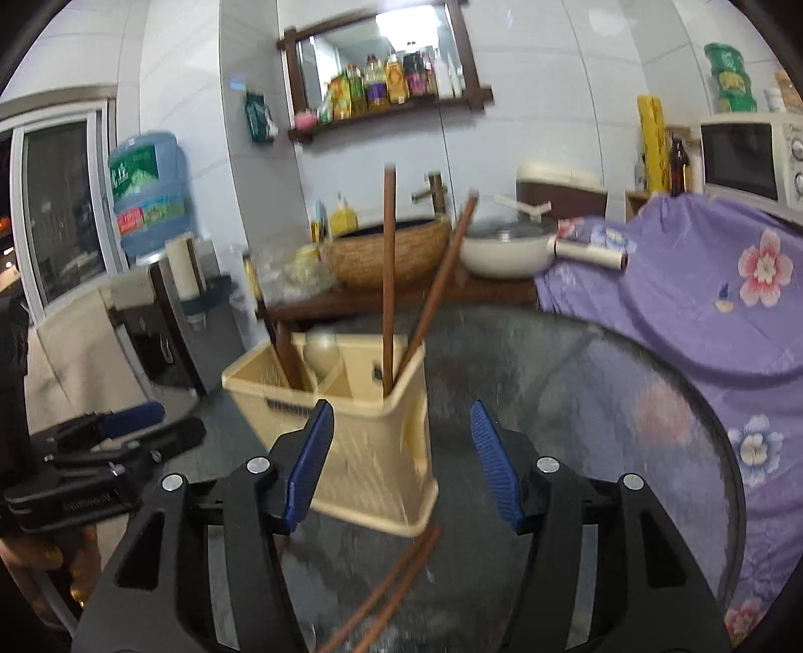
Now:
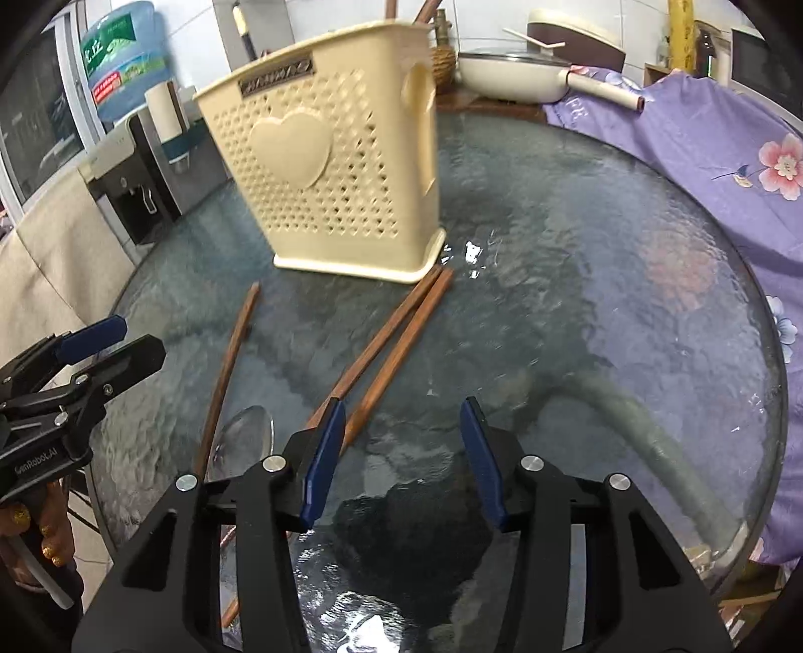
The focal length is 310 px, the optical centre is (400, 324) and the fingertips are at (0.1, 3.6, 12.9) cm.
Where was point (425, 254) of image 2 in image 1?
[421, 513]
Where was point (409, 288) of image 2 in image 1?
[409, 541]
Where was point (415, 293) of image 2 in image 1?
[414, 545]
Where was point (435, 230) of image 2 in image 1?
[429, 485]
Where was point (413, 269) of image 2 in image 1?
[411, 525]
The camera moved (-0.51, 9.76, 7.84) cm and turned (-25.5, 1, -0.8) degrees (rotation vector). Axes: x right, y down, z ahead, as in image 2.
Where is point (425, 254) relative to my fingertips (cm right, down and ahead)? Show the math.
Match in image 1: (421, 513)
Lens distortion: too large to triangulate
Depth: about 20.1 cm
Right of the camera = (x - centre x) * depth / focal length = (425 - 400) * 20.1 / 310 = 1.6 cm
Down from the camera = (y - centre y) * depth / focal length = (254 - 324) * 20.1 / 310 = -4.5 cm
From the fingertips = (right, down, depth) - fingertips = (1.6, -4.5, 20.1) - (0.1, 3.6, 12.9) = (1.5, -8.1, 7.2) cm
Is that point where the fingertips would close? no
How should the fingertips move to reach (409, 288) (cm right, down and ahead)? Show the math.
Match in image 1: (409, 541)
Lens distortion: too large to triangulate
Depth: about 20.1 cm
Right of the camera = (x - centre x) * depth / focal length = (409 - 400) * 20.1 / 310 = 0.6 cm
Down from the camera = (y - centre y) * depth / focal length = (288 - 324) * 20.1 / 310 = -2.3 cm
From the fingertips = (right, down, depth) - fingertips = (0.6, -2.3, 20.1) - (0.1, 3.6, 12.9) = (0.5, -5.9, 7.2) cm
Is that point where the fingertips would close? no
